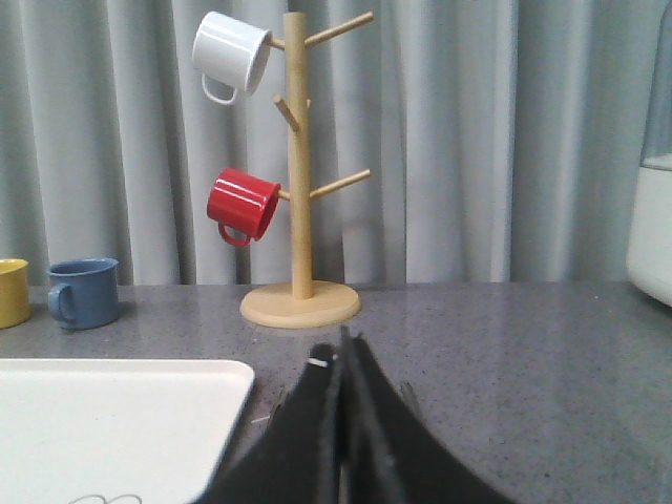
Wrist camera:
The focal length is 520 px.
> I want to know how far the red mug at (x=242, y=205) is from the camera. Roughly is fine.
Around 0.59 metres
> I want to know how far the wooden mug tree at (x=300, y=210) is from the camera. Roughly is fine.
Around 0.61 metres
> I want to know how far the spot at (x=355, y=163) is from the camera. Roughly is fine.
Around 0.69 metres
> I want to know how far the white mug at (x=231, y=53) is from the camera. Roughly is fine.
Around 0.54 metres
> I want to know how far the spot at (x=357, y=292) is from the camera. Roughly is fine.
Around 0.70 metres
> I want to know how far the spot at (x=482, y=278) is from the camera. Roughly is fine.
Around 0.74 metres
